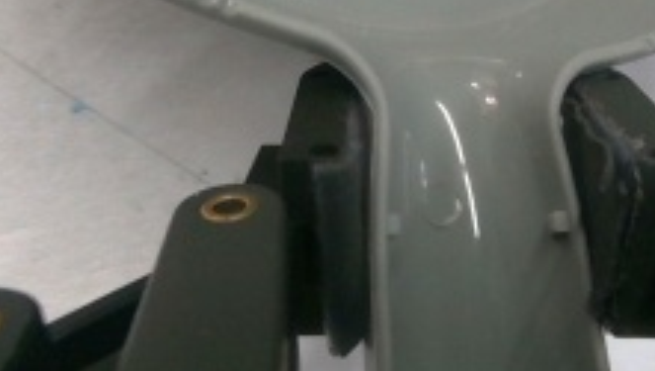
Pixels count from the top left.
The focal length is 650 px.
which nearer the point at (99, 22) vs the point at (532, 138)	The point at (532, 138).
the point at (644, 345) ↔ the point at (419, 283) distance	8 cm.
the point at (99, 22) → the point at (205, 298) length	10 cm.
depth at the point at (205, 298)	7 cm.
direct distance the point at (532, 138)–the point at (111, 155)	9 cm.
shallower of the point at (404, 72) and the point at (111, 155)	The point at (404, 72).
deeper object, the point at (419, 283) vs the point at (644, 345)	The point at (644, 345).
